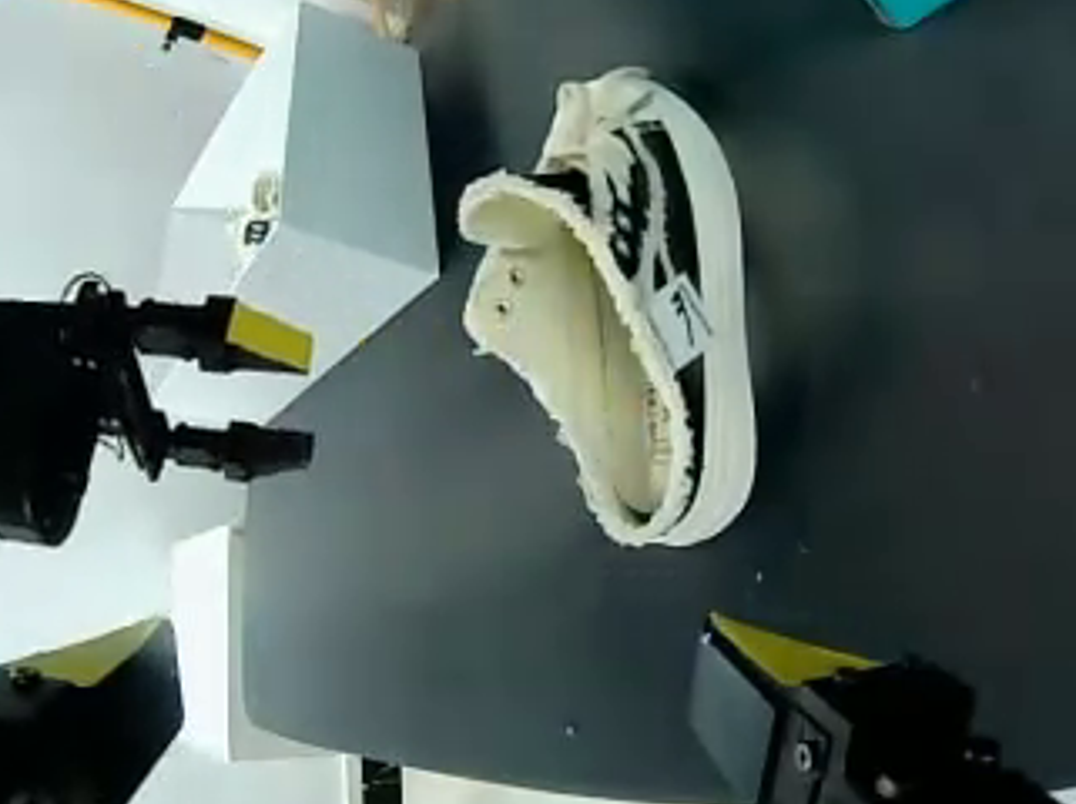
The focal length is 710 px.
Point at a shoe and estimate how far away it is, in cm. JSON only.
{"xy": [625, 313], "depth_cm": 28.3}
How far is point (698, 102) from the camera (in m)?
0.37
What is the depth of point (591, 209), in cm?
29.8
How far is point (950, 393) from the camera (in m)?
0.23
